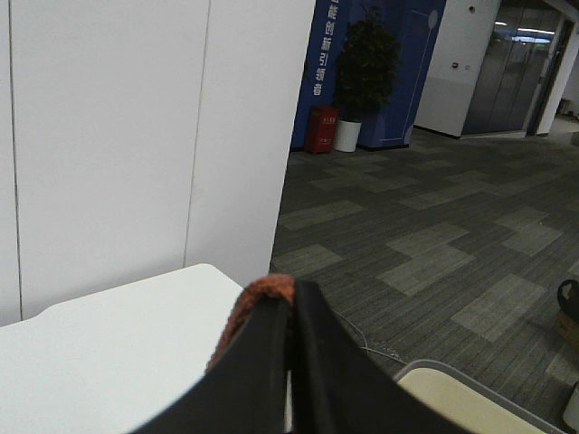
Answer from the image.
Quick one: depth of point 553,120? I need it in m. Digits only. 8.42
Quick one: depth of point 327,212? I need it in m. Digits only. 3.79
Quick one: depth of point 137,161? I need it in m. Digits only. 1.02
Quick one: depth of point 498,349? I need it in m. Digits only. 2.36
